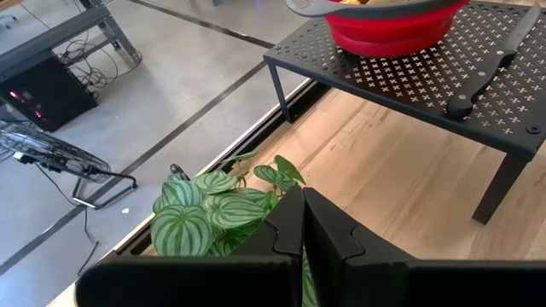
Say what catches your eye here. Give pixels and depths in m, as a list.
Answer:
- black-handled knife (486, 72): 0.259 m

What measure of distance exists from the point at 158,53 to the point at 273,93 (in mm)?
1581

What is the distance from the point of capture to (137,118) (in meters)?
2.175

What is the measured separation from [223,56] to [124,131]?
1058 mm

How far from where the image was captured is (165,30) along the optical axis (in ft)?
10.284

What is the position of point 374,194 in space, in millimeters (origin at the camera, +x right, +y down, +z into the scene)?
(133, 51, 369)

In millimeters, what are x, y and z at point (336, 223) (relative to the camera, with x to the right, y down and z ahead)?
(16, 18, 74)

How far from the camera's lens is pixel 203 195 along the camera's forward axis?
0.875 feet

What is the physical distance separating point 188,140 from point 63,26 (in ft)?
5.627

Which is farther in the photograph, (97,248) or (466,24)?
(97,248)

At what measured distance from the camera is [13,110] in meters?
2.159

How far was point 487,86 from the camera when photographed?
257 millimetres

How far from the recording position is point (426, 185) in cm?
35.8

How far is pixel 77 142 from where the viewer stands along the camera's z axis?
7.092 feet

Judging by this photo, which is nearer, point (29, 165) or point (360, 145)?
point (360, 145)

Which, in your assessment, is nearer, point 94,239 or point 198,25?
point 94,239

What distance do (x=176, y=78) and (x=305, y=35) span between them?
227.8 cm

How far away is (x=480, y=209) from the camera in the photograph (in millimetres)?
300
